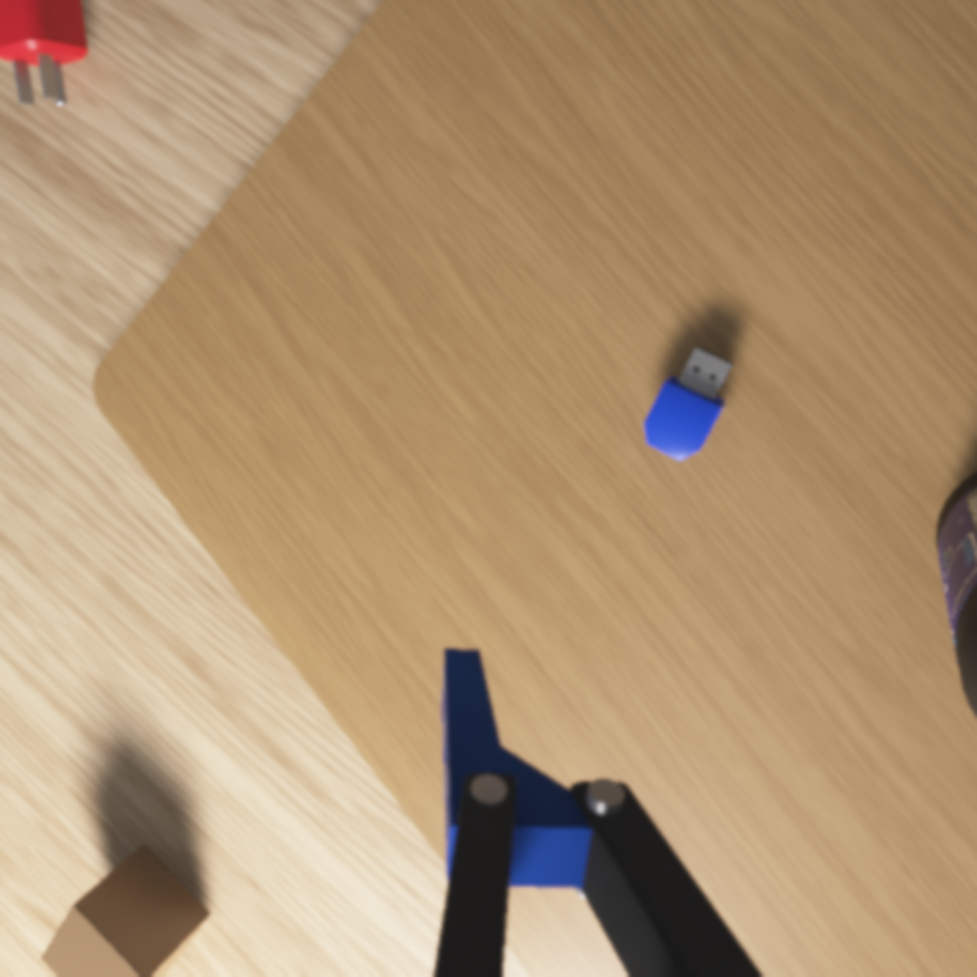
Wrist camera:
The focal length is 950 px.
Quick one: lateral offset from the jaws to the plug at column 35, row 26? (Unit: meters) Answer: left: 0.106 meters
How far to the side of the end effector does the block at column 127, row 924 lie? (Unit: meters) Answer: left: 0.095 meters
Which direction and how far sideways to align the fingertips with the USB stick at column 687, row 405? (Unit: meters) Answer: right: 0.114 meters
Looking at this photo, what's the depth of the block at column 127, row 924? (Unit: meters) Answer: 0.425 meters
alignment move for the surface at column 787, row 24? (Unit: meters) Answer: right: 0.134 meters, up: 0.079 meters
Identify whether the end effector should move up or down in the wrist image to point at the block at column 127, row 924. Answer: down
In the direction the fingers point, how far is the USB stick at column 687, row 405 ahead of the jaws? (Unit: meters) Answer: 0.144 meters
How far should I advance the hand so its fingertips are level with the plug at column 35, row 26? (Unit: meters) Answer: 0.257 meters
